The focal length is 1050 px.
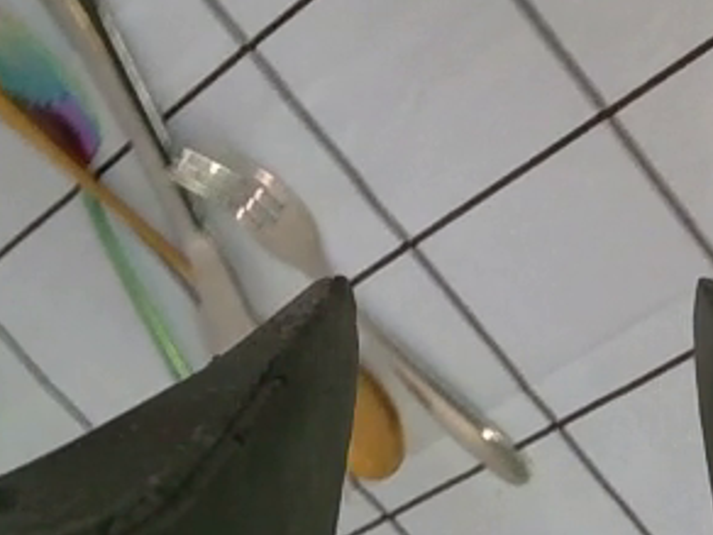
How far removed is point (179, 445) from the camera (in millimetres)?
91

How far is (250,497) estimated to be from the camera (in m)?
0.09

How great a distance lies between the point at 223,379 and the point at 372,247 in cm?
25.4

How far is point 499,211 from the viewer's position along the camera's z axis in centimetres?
33.8

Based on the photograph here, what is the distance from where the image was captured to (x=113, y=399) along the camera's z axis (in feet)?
1.41

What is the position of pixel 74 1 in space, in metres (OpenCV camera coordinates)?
(-0.090, -0.087, 0.353)

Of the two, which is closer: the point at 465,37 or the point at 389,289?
the point at 465,37

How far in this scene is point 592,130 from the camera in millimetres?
314

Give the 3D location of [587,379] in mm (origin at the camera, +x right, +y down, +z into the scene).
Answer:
(79, 38, 355)

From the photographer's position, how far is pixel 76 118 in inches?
14.80

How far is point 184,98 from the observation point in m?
0.36

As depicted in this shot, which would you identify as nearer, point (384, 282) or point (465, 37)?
point (465, 37)

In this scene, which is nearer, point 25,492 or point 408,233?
point 25,492

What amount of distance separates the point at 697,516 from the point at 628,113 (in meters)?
0.15

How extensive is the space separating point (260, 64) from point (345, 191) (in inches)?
1.96

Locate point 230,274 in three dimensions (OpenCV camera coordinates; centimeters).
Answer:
(-4.2, 0.2, 38.3)

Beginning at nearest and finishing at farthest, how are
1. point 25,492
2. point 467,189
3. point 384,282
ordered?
point 25,492 < point 467,189 < point 384,282

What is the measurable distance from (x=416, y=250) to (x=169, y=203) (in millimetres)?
87

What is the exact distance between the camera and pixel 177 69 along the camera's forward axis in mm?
355

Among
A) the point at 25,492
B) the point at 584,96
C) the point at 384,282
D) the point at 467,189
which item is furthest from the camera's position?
the point at 384,282

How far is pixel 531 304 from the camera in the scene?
0.35m

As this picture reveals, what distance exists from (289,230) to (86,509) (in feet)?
0.96

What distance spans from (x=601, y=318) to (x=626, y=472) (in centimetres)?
6.2
